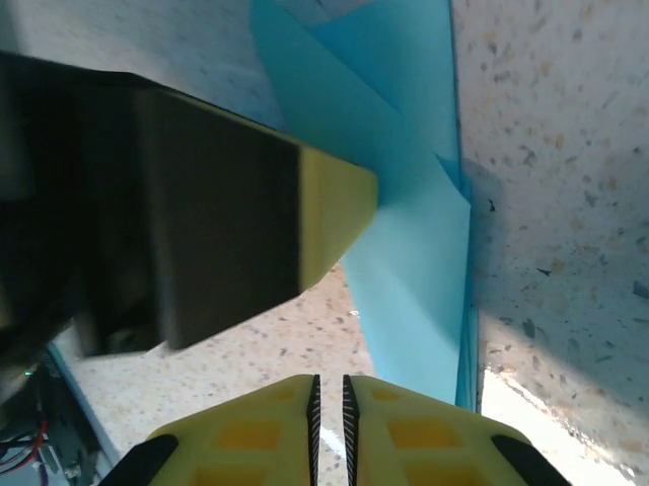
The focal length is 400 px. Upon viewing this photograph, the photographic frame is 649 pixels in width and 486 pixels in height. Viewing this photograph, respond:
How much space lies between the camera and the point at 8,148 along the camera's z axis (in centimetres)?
6.5

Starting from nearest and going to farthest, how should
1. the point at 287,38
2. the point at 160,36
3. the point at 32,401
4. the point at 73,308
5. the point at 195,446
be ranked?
the point at 195,446 < the point at 73,308 < the point at 287,38 < the point at 160,36 < the point at 32,401

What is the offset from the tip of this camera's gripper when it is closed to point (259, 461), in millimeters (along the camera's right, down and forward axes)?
(-11, -4, -36)

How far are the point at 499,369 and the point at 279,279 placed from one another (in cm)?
6.8

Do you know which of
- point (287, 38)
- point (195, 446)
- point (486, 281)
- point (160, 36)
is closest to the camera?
point (195, 446)

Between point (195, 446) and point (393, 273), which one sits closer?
point (195, 446)

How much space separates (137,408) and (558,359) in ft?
0.84

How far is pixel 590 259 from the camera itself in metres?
0.10

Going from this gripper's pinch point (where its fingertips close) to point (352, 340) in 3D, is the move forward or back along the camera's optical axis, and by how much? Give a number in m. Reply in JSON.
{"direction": "forward", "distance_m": 0.050}

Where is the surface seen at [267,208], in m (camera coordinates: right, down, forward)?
(-0.013, -0.009, 0.089)

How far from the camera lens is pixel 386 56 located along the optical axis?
0.12 metres

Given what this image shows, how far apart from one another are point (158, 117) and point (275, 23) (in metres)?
0.09

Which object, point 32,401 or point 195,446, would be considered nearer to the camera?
point 195,446

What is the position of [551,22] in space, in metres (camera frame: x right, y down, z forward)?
(0.054, -0.054, 0.095)

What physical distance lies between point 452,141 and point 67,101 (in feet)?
0.31

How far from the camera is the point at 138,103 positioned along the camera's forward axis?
7.6cm

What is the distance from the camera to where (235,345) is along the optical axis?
18.6cm

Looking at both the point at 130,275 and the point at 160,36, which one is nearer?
the point at 130,275

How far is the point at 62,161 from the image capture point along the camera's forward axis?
79 millimetres

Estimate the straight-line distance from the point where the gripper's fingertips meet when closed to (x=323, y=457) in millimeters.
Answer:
83

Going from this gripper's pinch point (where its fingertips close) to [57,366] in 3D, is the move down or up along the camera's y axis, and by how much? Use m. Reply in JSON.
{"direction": "down", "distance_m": 0.072}

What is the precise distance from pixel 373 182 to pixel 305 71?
5.5 centimetres

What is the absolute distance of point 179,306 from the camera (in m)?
0.09

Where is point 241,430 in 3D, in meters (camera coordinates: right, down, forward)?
(-0.015, 0.033, 0.070)

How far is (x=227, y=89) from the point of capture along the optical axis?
169 mm

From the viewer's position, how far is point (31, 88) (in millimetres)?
70
